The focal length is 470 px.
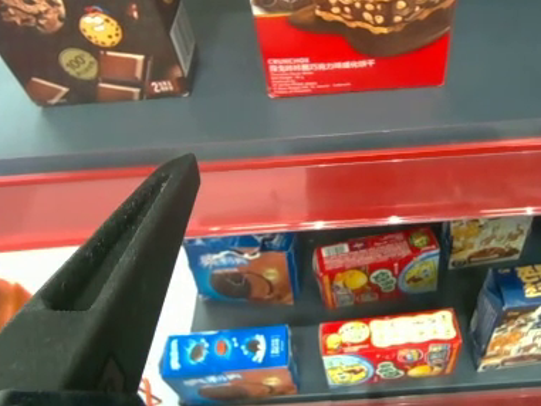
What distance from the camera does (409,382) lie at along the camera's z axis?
50.1 cm

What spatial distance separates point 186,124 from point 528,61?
0.638 feet

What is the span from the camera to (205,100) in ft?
0.86

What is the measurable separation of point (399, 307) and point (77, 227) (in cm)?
41.5

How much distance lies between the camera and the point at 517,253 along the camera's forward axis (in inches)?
21.64

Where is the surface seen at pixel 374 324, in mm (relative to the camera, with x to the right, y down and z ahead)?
(109, 128, 479)

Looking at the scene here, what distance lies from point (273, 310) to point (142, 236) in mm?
515

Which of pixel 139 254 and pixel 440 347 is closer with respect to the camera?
pixel 139 254

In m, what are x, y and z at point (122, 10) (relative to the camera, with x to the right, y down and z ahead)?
(-0.067, -0.088, 0.225)

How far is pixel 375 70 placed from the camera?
0.805ft

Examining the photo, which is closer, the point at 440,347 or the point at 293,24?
the point at 293,24

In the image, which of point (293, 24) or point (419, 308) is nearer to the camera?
point (293, 24)

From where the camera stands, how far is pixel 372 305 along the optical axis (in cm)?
57.2

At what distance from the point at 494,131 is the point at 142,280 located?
188 millimetres

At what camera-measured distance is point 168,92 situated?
0.861 feet

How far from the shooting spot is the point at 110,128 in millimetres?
254

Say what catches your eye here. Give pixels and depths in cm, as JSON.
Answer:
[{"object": "red price rail", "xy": [457, 189], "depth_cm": 22.1}]

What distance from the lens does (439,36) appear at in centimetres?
22.6
